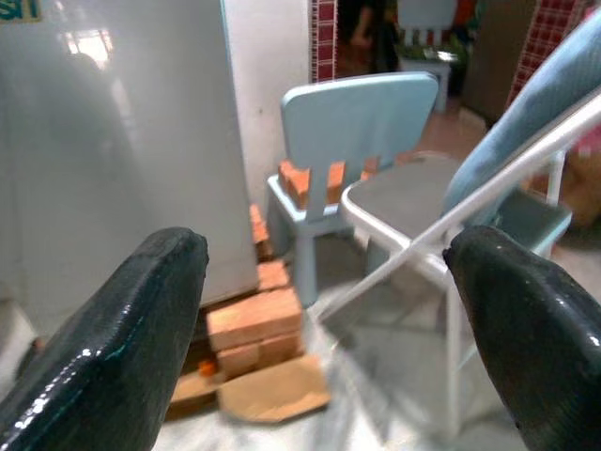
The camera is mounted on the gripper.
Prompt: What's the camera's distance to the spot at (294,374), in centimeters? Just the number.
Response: 86.0

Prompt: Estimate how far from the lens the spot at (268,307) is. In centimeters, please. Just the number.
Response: 85.6

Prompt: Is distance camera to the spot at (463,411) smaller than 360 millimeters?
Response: no

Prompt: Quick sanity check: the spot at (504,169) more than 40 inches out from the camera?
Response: no

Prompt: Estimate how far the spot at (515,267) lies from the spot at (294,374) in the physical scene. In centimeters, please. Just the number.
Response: 85.4

